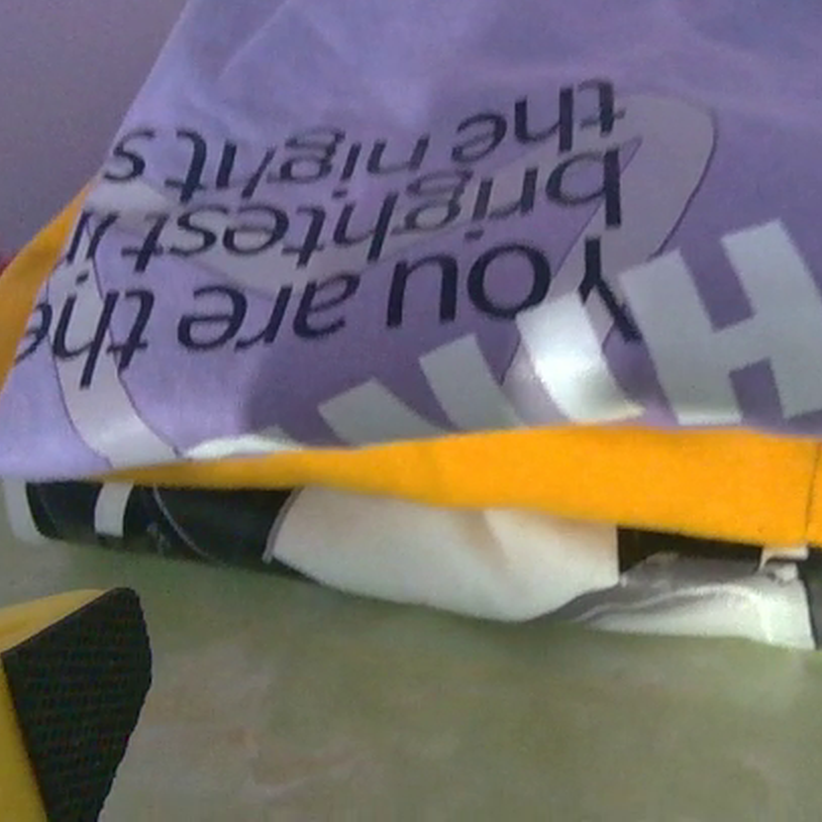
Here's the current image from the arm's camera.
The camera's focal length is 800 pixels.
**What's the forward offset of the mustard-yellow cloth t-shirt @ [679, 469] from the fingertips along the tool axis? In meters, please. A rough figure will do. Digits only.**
0.05

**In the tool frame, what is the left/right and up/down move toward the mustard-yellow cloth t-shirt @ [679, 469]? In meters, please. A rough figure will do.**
right by 0.03 / down by 0.02

